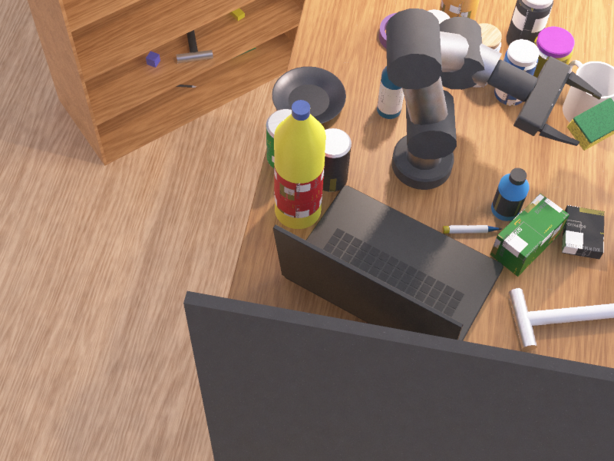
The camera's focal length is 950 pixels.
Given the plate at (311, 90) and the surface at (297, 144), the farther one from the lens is the plate at (311, 90).
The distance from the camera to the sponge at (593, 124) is 1.7 m.
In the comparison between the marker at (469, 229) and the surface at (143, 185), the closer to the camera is the marker at (469, 229).
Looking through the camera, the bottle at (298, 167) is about 1.6 m away.
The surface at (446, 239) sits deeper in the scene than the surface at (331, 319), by 0.4 m.
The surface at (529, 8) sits 1.9 m from the camera.
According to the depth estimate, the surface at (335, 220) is 1.8 m from the camera.
